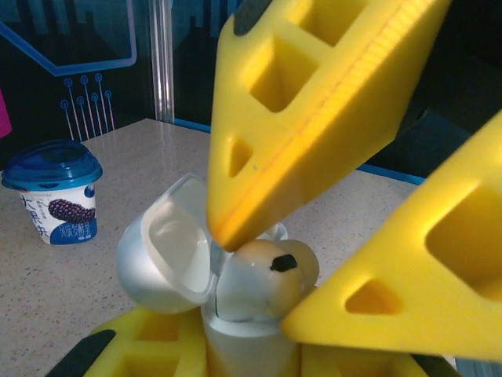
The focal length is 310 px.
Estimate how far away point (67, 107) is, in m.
0.610
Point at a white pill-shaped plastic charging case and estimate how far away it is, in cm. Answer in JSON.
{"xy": [168, 254], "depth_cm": 5.8}
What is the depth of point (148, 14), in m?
0.731
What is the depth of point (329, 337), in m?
0.038
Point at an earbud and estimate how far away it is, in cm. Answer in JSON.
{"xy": [263, 280], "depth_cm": 5.4}
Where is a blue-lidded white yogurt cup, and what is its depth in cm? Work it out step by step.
Pixel: (52, 192)
Opposite edges: (31, 146), (94, 235)
Span in pixels = √((94 − 31)² + (235 − 146)²) = 109 px
Real span ≈ 12.8 cm
Depth = focal length × real span / span in pixels = 310 × 12.8 / 109 = 36.4 cm
